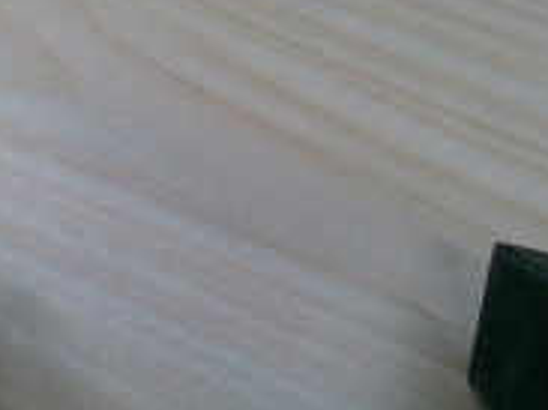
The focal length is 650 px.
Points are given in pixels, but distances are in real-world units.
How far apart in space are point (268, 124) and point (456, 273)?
42mm

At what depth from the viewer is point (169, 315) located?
0.104 m

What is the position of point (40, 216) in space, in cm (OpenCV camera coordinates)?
(-4.1, 0.2, 10.8)

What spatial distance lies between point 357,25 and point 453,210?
4.5 cm

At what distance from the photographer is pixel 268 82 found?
131mm

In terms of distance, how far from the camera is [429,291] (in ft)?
0.375

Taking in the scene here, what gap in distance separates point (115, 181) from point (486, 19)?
3.41 inches

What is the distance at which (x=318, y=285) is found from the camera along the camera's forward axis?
0.111m

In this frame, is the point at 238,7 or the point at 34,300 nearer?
the point at 34,300

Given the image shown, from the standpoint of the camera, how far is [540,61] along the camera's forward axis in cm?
14.4

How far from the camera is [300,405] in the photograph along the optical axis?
0.330 feet

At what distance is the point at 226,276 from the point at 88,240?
0.024 meters

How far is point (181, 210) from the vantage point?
11.3cm

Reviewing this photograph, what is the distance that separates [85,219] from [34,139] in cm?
2.0

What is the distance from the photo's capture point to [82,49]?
5.03 inches

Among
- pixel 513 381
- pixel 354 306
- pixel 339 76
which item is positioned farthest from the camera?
pixel 339 76

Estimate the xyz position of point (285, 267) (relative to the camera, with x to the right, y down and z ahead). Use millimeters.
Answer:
(1, 11, 112)

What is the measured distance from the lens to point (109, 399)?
0.312ft

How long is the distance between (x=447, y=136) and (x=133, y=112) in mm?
59

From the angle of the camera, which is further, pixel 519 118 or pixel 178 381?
pixel 519 118

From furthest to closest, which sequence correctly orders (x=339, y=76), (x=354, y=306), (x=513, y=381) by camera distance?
(x=339, y=76), (x=354, y=306), (x=513, y=381)

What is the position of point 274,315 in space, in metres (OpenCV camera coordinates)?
(0.000, 0.018, 0.107)
